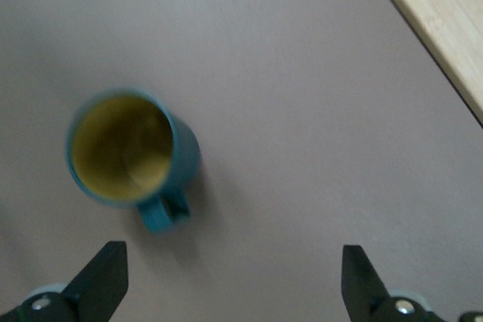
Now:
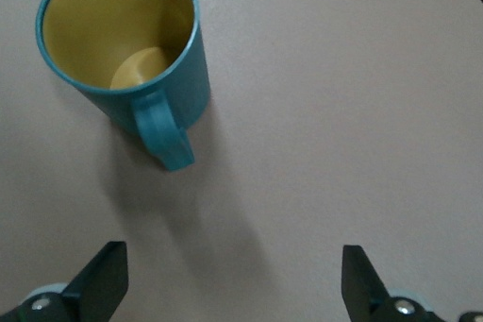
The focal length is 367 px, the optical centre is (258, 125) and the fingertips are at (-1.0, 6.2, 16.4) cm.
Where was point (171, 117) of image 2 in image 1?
[164, 212]
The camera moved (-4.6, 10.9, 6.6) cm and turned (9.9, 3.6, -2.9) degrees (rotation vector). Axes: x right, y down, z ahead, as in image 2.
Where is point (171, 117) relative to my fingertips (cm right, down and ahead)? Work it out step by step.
In image 1: (164, 212)
Lens distortion: small
Without the rotation = (164, 212) rotated by (-9.9, -3.6, 2.9) degrees = (126, 279)
Disparity in y = 279 - 117 = 162 px
Pixels from centre = 279 - 125 = 154 px
Depth = (focal length * move down - pixels from centre * move ahead) / disparity = (367 * 10.9 - 154 * 6.6) / 162 = (4000.3 - 1016.4) / 162 = 2983.9 / 162 = 18.4 cm
Right of the camera = (x - centre x) * depth / focal length = (171 - 258) * 18.4 / 367 = -4.4 cm
Down from the camera = (y - centre y) * depth / focal length = (117 - 125) * 18.4 / 367 = -0.4 cm
From the fingertips = (right, down, depth) - fingertips = (-4.4, -0.4, 18.4) - (-1.0, 6.2, 16.4) = (-3.4, -6.6, 2.0) cm
Between the fingers? no
